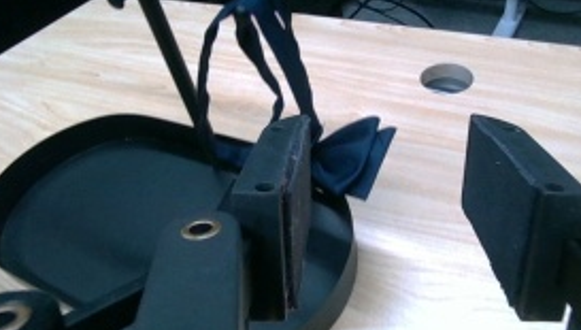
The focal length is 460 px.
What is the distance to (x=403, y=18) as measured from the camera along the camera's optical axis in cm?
173.8

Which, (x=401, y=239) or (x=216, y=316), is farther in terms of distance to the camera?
(x=401, y=239)

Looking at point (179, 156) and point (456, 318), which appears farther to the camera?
point (179, 156)

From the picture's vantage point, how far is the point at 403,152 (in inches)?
14.41

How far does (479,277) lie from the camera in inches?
10.94

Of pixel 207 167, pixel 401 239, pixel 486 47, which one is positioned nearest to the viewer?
pixel 401 239

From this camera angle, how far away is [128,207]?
38.2 centimetres

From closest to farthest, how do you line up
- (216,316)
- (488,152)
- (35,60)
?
(216,316) → (488,152) → (35,60)

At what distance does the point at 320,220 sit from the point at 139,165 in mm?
176

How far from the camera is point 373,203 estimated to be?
1.102 feet

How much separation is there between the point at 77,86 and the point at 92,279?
0.273m

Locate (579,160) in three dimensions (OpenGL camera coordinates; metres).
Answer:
(0.217, 0.003, -0.322)

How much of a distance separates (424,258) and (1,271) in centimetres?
30.5

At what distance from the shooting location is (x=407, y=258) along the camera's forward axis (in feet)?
0.979

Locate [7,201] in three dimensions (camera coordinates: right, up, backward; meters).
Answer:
(-0.223, -0.028, -0.399)

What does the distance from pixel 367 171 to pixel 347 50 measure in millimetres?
264

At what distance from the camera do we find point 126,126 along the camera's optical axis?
1.421 feet

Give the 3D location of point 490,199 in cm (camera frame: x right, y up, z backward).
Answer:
(4.0, -0.7, -8.8)

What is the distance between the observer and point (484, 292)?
27.1cm

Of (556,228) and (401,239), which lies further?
(401,239)

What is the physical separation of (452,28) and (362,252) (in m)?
1.550

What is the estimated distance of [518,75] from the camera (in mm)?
404

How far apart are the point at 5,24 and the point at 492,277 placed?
3.938ft
